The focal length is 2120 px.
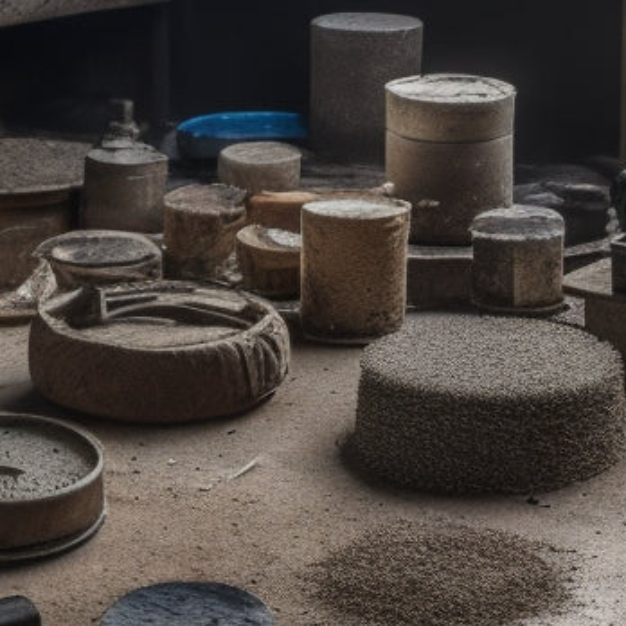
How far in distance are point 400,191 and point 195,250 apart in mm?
360

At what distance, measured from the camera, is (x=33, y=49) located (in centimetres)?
553

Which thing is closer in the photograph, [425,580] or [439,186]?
[425,580]

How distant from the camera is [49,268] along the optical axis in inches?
127

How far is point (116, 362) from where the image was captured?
2711 mm

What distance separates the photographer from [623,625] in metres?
2.20

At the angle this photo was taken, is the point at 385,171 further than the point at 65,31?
No

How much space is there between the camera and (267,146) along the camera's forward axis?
3.55 metres

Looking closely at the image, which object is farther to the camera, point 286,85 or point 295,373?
point 286,85

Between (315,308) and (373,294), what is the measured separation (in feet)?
0.29

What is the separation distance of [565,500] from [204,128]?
5.69 feet

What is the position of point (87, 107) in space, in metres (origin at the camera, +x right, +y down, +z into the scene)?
(-0.57, -0.52, 5.39)

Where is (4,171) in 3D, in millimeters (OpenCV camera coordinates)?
(-596, -273, 4093)

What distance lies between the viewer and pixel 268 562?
2347mm

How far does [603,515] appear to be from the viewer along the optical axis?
2478mm

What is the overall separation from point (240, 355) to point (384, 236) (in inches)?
12.9

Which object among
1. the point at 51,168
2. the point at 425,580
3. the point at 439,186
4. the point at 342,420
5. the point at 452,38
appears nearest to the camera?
the point at 425,580

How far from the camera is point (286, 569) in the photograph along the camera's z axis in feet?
7.64

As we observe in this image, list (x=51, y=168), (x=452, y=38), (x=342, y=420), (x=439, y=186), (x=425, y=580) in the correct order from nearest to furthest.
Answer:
(x=425, y=580), (x=342, y=420), (x=439, y=186), (x=51, y=168), (x=452, y=38)

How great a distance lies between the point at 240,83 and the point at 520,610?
357cm

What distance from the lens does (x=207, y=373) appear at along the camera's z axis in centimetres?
273

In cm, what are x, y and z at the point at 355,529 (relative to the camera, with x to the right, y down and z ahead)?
(5, 25, 243)

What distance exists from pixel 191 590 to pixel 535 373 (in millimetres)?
664
